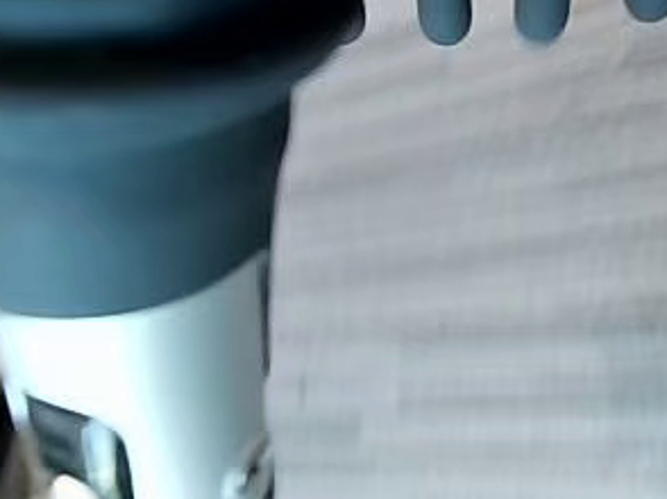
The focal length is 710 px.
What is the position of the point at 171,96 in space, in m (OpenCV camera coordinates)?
(-0.012, -0.011, 0.053)

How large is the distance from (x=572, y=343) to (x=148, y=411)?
0.61 metres

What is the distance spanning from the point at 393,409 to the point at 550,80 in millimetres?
364

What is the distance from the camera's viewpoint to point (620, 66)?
664 mm

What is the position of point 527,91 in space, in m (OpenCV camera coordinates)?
(0.201, -0.162, 0.711)

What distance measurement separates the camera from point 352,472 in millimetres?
724

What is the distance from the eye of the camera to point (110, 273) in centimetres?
6.6

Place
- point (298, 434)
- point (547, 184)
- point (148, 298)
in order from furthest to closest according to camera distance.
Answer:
1. point (298, 434)
2. point (547, 184)
3. point (148, 298)

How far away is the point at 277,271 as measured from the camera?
0.83m

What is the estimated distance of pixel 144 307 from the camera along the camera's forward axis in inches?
2.78

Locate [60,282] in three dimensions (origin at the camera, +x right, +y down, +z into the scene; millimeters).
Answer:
(-24, 3, 67)

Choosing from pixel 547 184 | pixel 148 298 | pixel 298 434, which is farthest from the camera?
pixel 298 434

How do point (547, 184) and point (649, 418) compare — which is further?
point (547, 184)

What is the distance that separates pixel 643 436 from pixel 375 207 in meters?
0.34

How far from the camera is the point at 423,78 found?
30.79 inches

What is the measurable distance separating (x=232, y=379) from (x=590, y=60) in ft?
2.25

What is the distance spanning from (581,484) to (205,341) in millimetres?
608

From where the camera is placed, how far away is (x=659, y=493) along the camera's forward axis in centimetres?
58.0

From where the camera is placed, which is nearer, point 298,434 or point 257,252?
point 257,252

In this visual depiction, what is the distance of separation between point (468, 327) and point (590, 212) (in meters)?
0.16

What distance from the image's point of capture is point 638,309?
0.61 metres

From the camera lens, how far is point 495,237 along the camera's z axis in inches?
27.41
